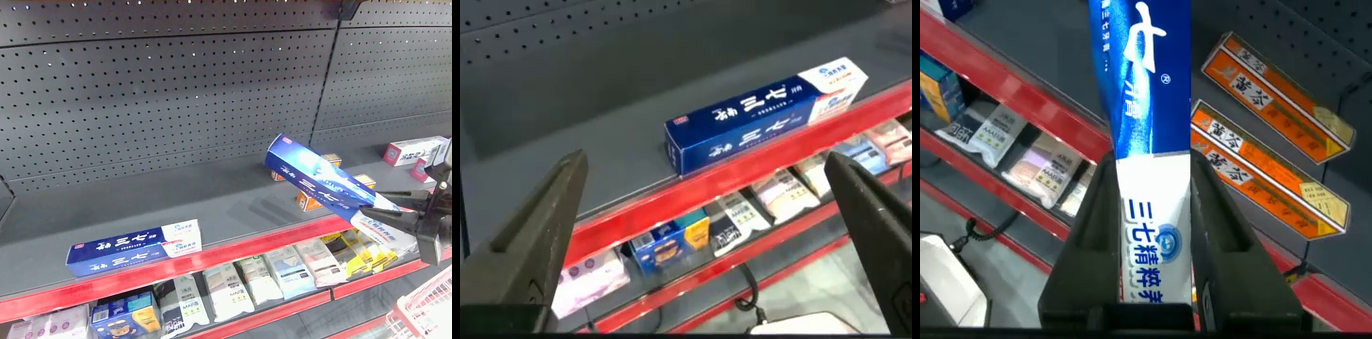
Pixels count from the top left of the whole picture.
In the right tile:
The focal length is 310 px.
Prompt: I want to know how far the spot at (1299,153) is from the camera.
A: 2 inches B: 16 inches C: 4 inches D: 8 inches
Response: B

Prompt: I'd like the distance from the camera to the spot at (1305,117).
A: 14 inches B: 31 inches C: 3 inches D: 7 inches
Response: A

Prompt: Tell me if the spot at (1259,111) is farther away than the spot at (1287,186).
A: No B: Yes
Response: B

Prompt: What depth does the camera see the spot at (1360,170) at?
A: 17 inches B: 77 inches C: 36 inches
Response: A

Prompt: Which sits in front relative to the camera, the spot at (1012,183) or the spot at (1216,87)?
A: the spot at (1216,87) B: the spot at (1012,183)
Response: A

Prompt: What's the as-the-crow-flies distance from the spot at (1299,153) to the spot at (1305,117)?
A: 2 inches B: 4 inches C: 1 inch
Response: A

